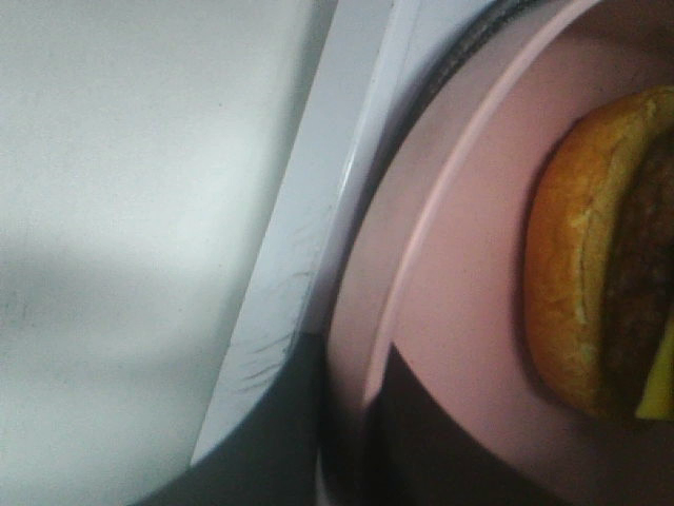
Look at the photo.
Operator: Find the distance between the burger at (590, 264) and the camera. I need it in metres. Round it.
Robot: Roughly 0.14 metres
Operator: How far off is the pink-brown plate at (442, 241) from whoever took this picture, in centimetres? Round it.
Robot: Roughly 14 centimetres
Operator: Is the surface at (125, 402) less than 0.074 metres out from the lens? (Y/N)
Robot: N
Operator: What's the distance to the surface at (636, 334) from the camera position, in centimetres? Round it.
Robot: Roughly 13 centimetres
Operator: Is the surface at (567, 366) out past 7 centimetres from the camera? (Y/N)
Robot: Y
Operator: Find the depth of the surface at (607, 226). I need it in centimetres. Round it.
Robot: Roughly 14 centimetres
